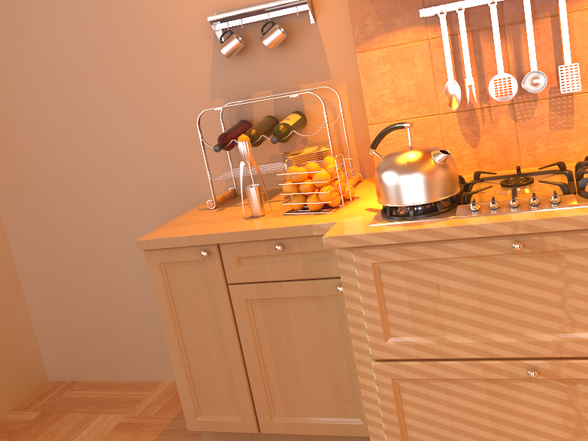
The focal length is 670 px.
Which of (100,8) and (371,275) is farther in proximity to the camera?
(100,8)

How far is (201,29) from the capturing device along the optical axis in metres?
2.65

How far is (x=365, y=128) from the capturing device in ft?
8.34

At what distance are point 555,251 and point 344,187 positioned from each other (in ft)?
2.42

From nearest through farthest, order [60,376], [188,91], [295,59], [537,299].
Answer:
[537,299] < [295,59] < [188,91] < [60,376]

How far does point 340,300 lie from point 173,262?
1.96 ft

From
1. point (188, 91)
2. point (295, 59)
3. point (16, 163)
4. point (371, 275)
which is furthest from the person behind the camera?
point (16, 163)

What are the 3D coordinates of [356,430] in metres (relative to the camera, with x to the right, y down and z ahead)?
(0.21, 0.70, 2.23)

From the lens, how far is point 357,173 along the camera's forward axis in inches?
99.8

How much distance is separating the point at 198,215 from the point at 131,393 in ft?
3.76

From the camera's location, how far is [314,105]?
102 inches

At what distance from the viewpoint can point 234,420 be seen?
2393 mm

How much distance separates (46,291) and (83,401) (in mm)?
572

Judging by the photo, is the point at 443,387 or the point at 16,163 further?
the point at 16,163

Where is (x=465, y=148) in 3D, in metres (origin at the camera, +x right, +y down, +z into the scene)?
(0.59, -0.25, 2.29)

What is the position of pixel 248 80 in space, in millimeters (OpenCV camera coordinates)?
(-181, -561, 2648)

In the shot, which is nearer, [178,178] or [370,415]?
[370,415]

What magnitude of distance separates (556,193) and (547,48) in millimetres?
640

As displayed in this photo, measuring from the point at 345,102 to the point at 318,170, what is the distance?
0.45 meters

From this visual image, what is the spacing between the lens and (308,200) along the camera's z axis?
2.18m

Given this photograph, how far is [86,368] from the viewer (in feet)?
11.1

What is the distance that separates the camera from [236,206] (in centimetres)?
254

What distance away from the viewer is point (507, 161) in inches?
88.7
